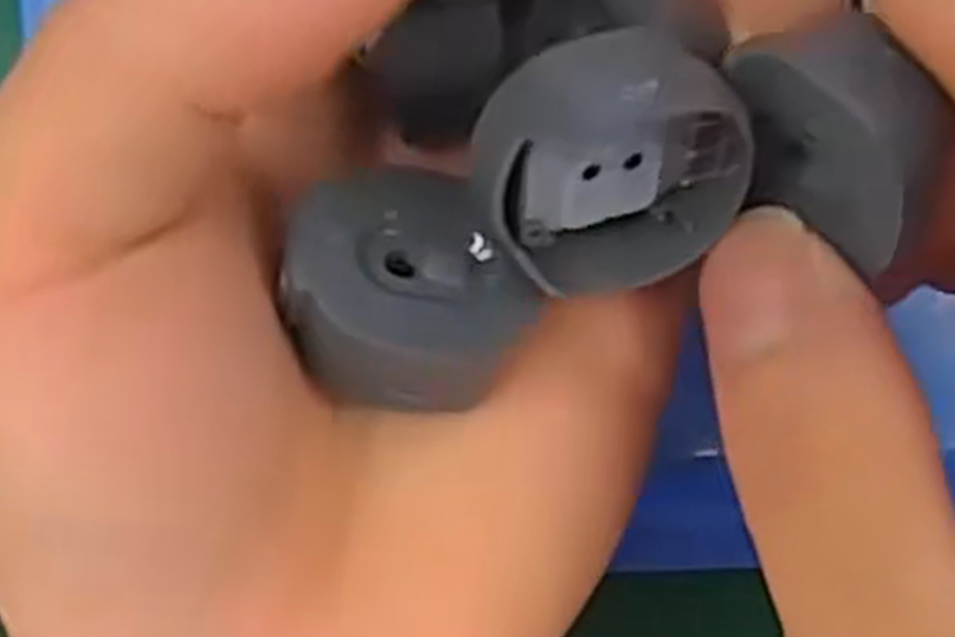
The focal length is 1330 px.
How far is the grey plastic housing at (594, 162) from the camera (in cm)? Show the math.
Opposite edges: (468, 158), (754, 158)
True size ≈ 3.2 cm
Apparent size = 754 - 468 = 286 px
Distance from the camera = focal length × true size / apparent size = 1330 × 3.2 / 286 = 14.9 cm
